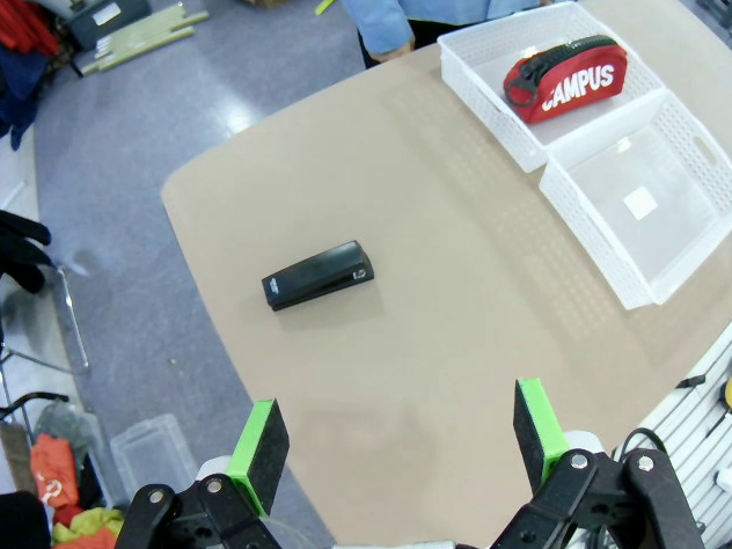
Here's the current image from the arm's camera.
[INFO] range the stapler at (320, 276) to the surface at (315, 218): 0.10 meters
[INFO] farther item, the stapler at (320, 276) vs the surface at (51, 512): the surface at (51, 512)
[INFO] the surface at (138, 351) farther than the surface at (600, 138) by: 0.91 meters
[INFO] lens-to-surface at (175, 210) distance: 0.51 meters
